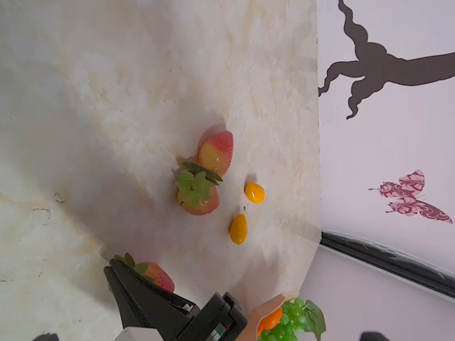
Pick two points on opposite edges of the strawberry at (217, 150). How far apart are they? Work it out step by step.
Physical span ≈ 4.6 cm
Opposite edges: (208, 169), (227, 130)
Span in the image = √((227 − 208)² + (169 − 130)²) = 43 px
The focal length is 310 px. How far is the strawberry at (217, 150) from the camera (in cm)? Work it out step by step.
Depth = focal length × physical span / span in the image = 310 × 4.6 / 43 = 33.2 cm
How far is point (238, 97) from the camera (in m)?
0.36
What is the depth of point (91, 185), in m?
0.23
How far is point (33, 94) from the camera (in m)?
0.18
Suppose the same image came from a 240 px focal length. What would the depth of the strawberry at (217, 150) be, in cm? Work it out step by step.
Depth = focal length × physical span / span in the image = 240 × 4.6 / 43 = 25.7 cm
